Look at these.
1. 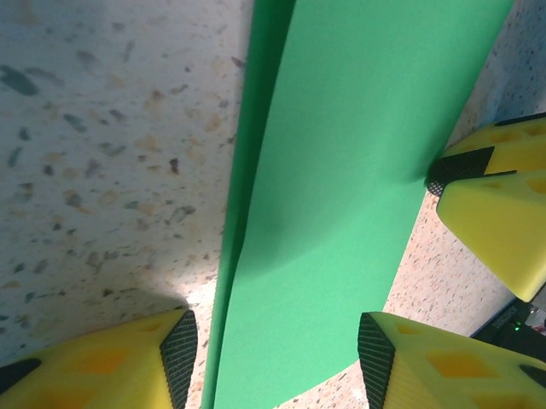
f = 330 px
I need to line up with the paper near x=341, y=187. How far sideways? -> 20mm to the right
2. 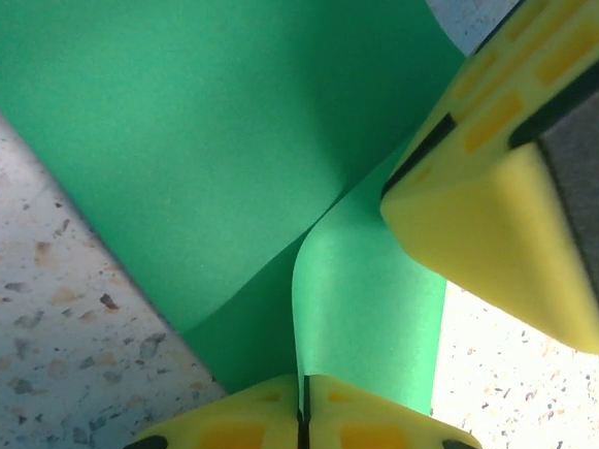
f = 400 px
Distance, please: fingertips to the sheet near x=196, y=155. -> 58mm
